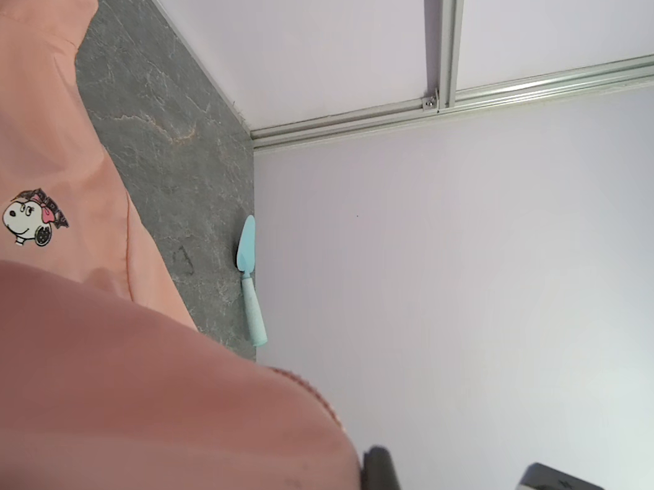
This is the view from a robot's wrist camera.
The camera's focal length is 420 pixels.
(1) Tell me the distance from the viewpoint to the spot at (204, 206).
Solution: 60 centimetres
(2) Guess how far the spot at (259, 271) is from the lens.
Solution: 82 centimetres
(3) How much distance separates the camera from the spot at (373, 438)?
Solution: 71 centimetres
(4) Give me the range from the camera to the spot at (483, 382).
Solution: 69 centimetres
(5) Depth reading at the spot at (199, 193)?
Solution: 59 centimetres
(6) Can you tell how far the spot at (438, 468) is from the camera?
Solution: 68 centimetres
